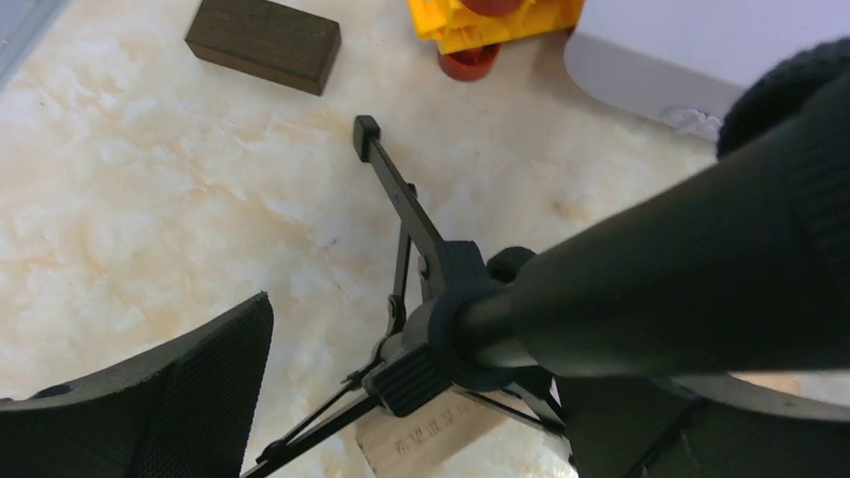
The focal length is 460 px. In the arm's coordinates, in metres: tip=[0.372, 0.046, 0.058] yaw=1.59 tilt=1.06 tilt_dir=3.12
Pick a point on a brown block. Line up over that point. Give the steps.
Brown block: at (258, 36)
Where the gripper would land: (401, 309)
Error right in the picture ≈ -0.062 m
Error up in the picture ≈ 0.113 m
Picture right, in the arm's axes = (cos(yaw), sin(yaw)) = (cos(1.59), sin(1.59)) = (-0.019, 1.000)
Picture up, in the arm's axes = (-sin(yaw), cos(yaw)) = (-1.000, -0.019)
Move = error right · picture right + error up · picture up = -0.062 · (-0.019, 1.000) + 0.113 · (-1.000, -0.019) = (-0.112, -0.064) m
Goal = tip + move = (0.372, 0.046) + (-0.112, -0.064) = (0.260, -0.018) m
Length of the move = √((-0.112)² + (-0.064)²) = 0.129 m
Lined up before moving (within 0.02 m)? 0.129 ≥ 0.02, so no
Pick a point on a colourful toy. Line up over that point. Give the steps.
Colourful toy: at (471, 19)
Where the gripper would land: (401, 309)
Error right in the picture ≈ 0.024 m
Error up in the picture ≈ 0.109 m
Picture right, in the arm's axes = (cos(yaw), sin(yaw)) = (cos(1.59), sin(1.59)) = (-0.019, 1.000)
Picture up, in the arm's axes = (-sin(yaw), cos(yaw)) = (-1.000, -0.019)
Move = error right · picture right + error up · picture up = 0.024 · (-0.019, 1.000) + 0.109 · (-1.000, -0.019) = (-0.109, 0.022) m
Goal = tip + move = (0.372, 0.046) + (-0.109, 0.022) = (0.263, 0.068) m
Length of the move = √((-0.109)² + 0.022²) = 0.111 m
Lined up before moving (within 0.02 m)? 0.111 ≥ 0.02, so no
